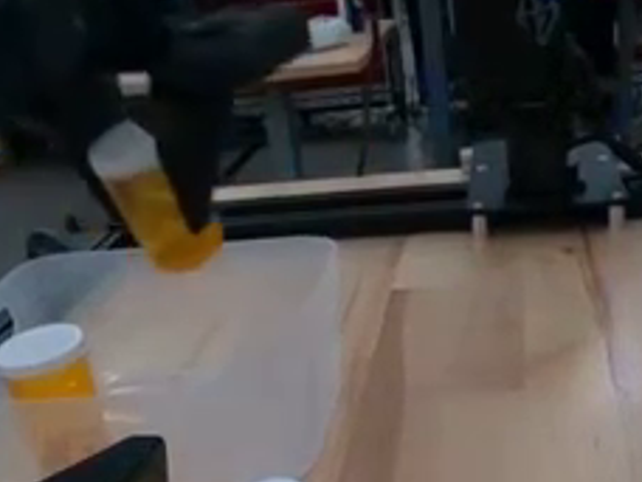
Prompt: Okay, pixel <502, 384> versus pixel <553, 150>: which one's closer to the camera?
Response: Pixel <502, 384>.

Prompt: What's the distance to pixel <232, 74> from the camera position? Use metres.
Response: 0.360 m.

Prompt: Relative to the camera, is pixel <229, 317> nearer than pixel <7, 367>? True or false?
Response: False.

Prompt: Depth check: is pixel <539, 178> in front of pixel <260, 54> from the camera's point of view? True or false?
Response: False.

